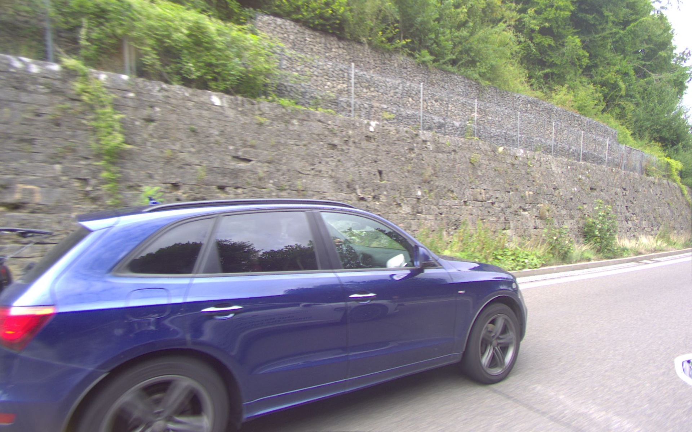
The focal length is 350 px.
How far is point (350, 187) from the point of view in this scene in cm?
836

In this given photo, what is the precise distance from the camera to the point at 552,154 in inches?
611

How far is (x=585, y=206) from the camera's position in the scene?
14.5 m

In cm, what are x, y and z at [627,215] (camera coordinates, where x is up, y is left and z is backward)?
(16, -1331, -1692)

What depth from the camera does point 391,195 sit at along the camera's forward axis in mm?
9024

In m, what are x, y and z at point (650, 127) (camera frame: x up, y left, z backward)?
(6.91, -24.00, -28.18)

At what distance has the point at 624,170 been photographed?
59.9 feet

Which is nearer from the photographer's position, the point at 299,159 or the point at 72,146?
the point at 72,146

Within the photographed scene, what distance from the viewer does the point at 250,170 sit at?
724cm

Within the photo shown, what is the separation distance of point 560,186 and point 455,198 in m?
6.25

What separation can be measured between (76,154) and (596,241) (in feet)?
50.4

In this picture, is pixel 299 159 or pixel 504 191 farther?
pixel 504 191

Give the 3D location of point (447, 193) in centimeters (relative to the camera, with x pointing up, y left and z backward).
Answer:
(71, -284, -1019)

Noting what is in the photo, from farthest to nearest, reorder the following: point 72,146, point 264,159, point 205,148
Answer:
point 264,159
point 205,148
point 72,146

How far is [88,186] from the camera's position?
19.1ft

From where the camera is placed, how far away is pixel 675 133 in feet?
90.5

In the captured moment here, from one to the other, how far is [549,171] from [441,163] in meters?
5.97

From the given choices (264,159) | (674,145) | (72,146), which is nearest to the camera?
(72,146)

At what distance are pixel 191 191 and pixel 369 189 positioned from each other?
4.05 metres

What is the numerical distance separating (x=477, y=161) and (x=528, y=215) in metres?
2.82

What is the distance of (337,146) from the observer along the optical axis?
8.47 metres

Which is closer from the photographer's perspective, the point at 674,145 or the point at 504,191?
the point at 504,191

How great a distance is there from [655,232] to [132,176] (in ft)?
75.1
